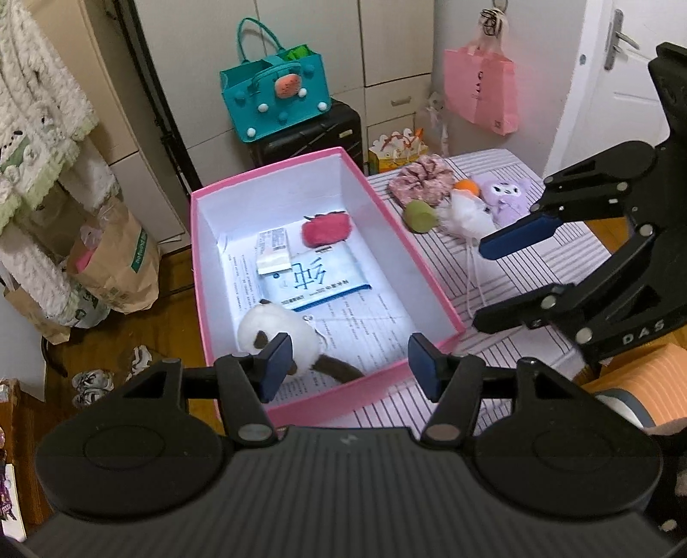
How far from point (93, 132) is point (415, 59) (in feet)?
4.112

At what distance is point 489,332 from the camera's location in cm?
15.6

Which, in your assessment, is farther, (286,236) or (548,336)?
(286,236)

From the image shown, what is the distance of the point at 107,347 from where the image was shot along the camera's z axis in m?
1.046

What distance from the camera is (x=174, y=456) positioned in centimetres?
4.5

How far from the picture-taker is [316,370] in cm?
32.2

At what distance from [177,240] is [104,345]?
23.07 inches

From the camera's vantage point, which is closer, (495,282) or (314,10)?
(495,282)

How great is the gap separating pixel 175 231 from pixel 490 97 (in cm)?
133.8

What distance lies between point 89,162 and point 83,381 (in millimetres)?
825

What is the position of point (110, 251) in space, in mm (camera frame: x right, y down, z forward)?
(-739, -43, 804)

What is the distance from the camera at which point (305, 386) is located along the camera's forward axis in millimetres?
318

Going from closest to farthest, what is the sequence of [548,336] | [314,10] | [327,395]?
[327,395]
[548,336]
[314,10]

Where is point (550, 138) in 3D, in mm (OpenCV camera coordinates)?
(639, -397, 799)

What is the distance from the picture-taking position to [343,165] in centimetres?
40.5

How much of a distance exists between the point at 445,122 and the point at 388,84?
0.291 meters

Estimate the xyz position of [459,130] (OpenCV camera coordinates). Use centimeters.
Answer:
(46.4, -55.6, 117.8)

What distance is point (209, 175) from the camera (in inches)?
41.19

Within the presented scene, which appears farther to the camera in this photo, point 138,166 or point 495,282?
point 138,166

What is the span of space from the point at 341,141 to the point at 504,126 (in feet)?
1.772

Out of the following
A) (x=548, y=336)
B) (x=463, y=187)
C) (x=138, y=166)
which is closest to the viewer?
(x=548, y=336)

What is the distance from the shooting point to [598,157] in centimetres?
14.9

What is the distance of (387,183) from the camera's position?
512 millimetres
